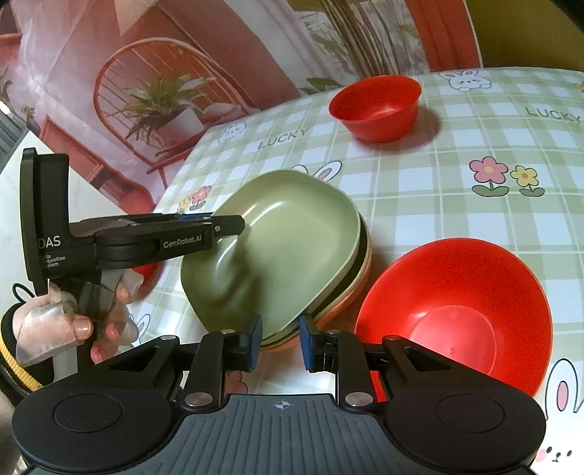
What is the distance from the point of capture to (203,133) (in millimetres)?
676

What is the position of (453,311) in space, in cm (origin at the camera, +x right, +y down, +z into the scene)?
(11.5, 3.7, 15.2)

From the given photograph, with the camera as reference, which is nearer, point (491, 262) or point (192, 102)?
point (491, 262)

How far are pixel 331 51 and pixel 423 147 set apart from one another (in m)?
0.31

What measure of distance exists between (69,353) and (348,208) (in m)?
0.24

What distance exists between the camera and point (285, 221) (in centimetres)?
24.3

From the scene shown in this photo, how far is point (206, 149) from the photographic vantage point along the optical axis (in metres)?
0.55

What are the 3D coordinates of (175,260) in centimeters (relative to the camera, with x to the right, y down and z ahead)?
(-15.1, 0.8, 37.5)

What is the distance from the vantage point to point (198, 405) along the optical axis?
54mm

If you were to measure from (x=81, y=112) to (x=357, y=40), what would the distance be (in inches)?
29.15

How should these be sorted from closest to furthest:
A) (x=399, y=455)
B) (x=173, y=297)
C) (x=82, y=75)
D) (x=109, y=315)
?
(x=399, y=455), (x=109, y=315), (x=173, y=297), (x=82, y=75)

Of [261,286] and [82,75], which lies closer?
[261,286]

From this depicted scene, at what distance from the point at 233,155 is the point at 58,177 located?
37.0 centimetres

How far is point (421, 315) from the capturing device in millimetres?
160

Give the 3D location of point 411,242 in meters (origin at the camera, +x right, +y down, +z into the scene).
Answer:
(0.110, -0.011, 0.210)

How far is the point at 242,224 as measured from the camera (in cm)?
24.1

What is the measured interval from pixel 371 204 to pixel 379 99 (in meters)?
0.17

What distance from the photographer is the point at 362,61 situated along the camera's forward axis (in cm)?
40.4

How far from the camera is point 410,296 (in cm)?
15.6

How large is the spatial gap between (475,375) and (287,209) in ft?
0.70

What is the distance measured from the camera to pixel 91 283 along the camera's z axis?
0.16 metres

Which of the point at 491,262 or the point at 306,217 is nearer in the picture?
the point at 491,262

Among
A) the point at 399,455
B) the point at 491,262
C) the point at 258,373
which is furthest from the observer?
the point at 258,373
